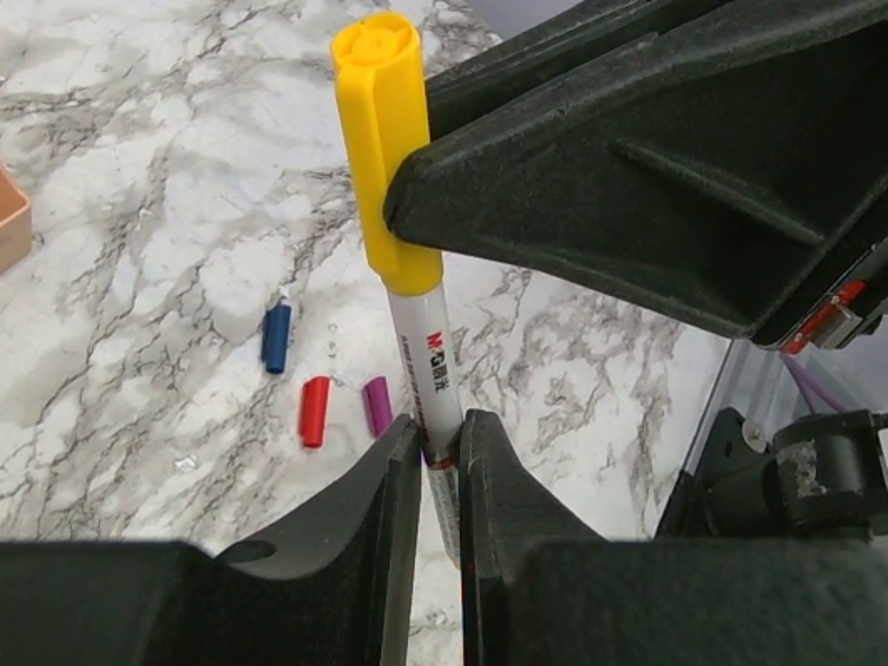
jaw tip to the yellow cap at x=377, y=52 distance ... 8.6 centimeters
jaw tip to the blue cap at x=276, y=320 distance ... 26.3 centimeters
